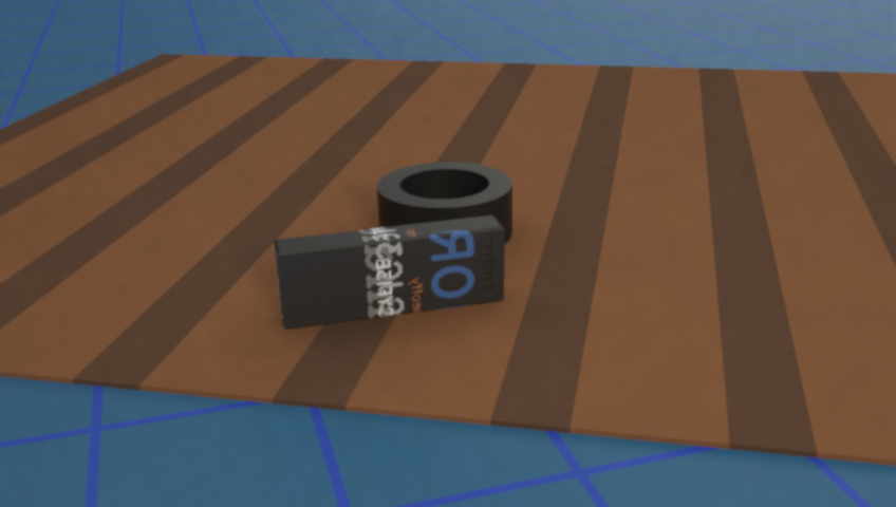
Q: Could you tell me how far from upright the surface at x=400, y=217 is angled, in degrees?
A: 0
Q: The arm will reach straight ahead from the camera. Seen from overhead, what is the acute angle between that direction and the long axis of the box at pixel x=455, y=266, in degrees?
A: 76
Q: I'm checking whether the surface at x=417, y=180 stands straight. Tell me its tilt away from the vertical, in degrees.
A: 0
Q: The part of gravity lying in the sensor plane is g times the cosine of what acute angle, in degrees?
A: 24
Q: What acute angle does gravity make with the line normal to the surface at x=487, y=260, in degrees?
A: 90
